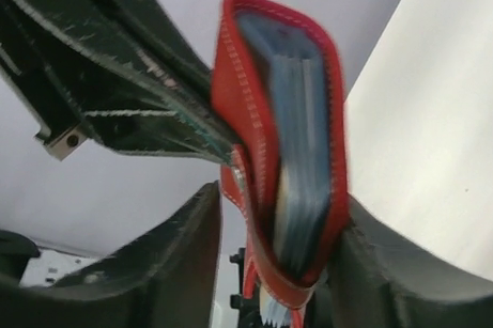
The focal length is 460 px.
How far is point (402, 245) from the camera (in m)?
0.093
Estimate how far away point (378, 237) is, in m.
0.098
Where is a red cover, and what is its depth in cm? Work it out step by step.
Position in the image: (257, 205)
Endpoints: (273, 3), (287, 306)
Size in the image = √((287 − 273)² + (306 − 3)²) = 303 px
Physical size ≈ 8.9 cm
Distance = focal length × physical size ÷ size in the image = 460 × 8.9 ÷ 303 = 13.5 cm
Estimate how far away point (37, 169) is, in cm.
69.5
